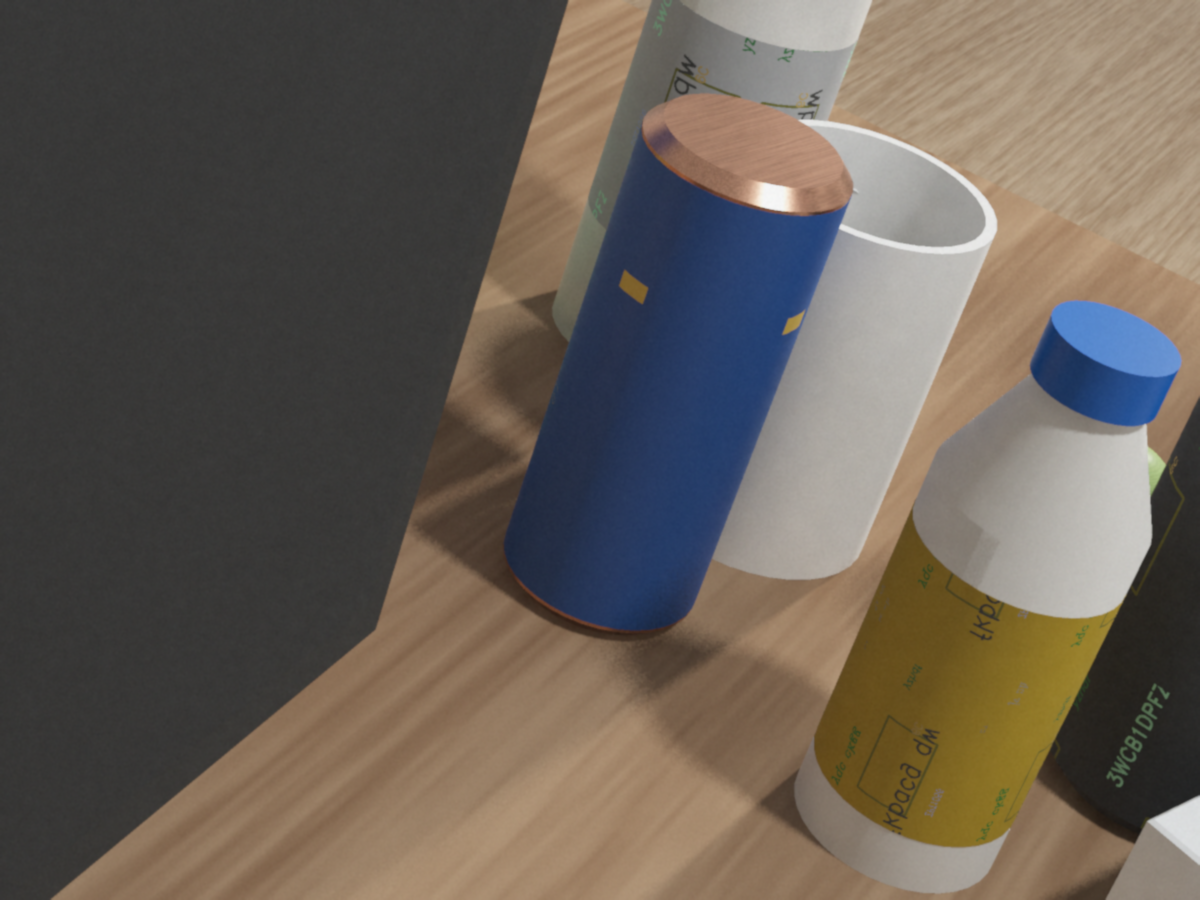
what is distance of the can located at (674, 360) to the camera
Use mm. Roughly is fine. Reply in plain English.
Roughly 618 millimetres from the viewpoint.

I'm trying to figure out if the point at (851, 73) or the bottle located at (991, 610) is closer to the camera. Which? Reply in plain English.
Closer: the bottle located at (991, 610)

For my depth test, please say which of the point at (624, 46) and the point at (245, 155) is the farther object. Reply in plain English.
The farther one is the point at (624, 46).

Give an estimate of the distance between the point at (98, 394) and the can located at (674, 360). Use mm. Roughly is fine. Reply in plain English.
292 millimetres

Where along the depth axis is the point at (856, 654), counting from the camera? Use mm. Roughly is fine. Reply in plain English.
608 millimetres or so.

